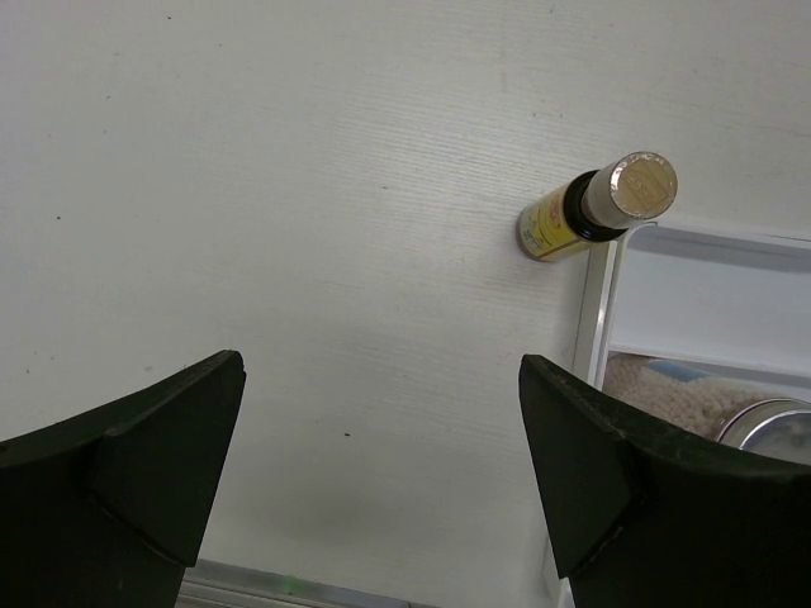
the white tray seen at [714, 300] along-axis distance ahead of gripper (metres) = 0.140
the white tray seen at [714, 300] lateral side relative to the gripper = right
